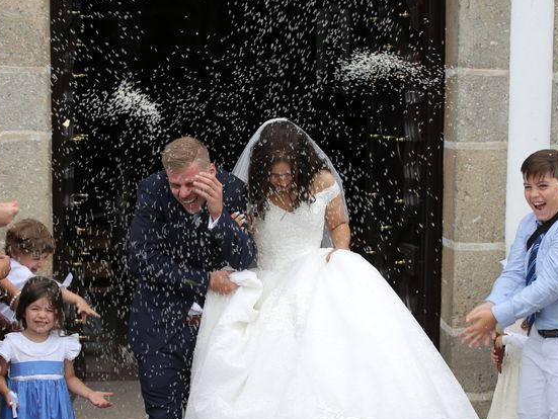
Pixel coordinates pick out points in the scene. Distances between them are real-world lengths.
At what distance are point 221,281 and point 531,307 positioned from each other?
1374 mm

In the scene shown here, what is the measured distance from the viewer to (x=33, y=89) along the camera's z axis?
5.72 metres

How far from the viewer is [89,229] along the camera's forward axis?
993cm

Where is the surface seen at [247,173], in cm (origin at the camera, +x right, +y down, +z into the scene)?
(-15, -17, 508)

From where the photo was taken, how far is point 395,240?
6947 millimetres

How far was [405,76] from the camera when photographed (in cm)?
647

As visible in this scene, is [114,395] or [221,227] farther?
[114,395]

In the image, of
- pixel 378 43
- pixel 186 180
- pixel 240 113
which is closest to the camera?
pixel 186 180

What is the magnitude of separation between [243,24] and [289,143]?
6.92m

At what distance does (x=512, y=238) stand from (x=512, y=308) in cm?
163

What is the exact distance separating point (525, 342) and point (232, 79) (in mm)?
7398

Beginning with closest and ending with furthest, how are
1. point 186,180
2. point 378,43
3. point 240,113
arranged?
point 186,180 < point 378,43 < point 240,113

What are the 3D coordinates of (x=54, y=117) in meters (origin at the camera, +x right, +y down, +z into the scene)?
(-1.26, -0.51, 5.98)

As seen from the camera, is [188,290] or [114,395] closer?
[188,290]

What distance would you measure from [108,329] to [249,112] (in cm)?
389

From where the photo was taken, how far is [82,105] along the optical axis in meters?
10.7

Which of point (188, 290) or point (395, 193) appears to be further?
point (395, 193)

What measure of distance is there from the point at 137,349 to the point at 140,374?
130 mm

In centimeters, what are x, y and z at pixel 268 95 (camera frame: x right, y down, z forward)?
(-11, -123, 1149)

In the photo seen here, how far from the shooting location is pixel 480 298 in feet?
20.2

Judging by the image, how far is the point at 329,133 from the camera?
1024 cm

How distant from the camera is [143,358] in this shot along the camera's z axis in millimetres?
4863

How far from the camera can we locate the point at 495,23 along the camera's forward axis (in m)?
6.04
